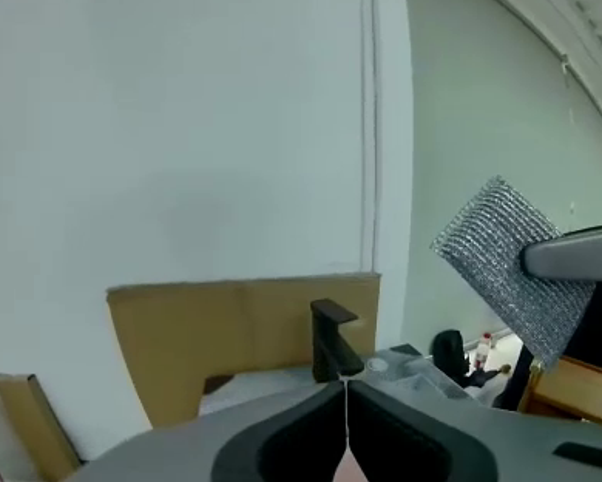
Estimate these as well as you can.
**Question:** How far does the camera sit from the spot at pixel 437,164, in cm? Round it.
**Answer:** I'd estimate 79cm.

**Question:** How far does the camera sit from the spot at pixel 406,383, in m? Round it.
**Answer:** Approximately 0.40m.

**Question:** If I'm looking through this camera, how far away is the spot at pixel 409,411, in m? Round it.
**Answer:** Approximately 0.06m.

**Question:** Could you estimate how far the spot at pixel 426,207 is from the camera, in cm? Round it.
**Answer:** Somewhere near 80cm.

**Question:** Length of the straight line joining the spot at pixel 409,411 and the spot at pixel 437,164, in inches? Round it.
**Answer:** Estimated: 37in.

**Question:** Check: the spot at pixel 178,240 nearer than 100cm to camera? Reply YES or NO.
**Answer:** YES.

